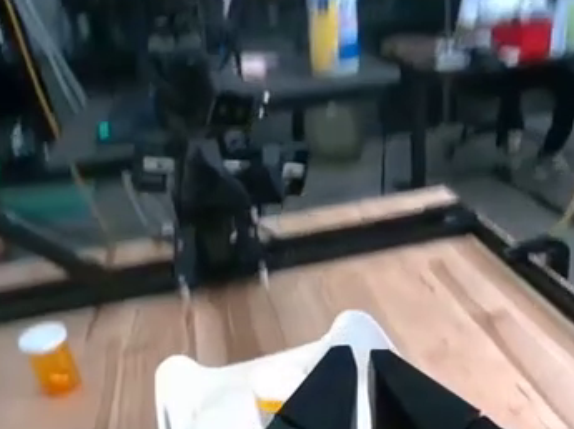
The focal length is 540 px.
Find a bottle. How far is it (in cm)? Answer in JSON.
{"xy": [335, 2], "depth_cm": 114.5}
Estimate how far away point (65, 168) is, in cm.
107.8
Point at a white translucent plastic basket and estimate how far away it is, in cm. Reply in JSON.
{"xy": [198, 388], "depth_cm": 49.3}
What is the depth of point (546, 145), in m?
2.973
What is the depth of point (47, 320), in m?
0.707
